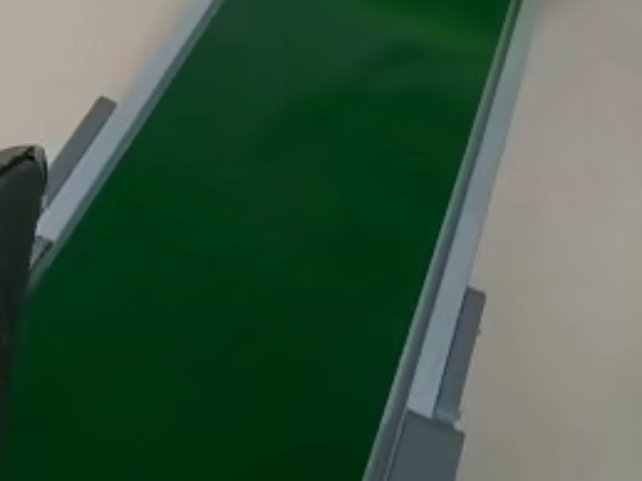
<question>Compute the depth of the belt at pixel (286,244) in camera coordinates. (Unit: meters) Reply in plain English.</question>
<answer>It's 0.220 m away.</answer>
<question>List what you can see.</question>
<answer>conveyor belt, metal side rails, grey brackets, pale floor, dark object at the left edge</answer>
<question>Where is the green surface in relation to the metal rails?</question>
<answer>The green surface lies between the two metal rails.</answer>
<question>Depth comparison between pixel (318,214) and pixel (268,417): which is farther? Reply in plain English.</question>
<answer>Pixel (318,214) is more distant.</answer>
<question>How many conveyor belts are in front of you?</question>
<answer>There is one conveyor belt.</answer>
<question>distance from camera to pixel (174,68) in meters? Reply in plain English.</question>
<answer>Pixel (174,68) sits about 0.244 m away.</answer>
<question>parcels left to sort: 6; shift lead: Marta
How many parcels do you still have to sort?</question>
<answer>6 parcels</answer>
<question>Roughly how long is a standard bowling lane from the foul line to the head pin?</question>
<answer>It is about 18 metres, or 60 feet, long.</answer>
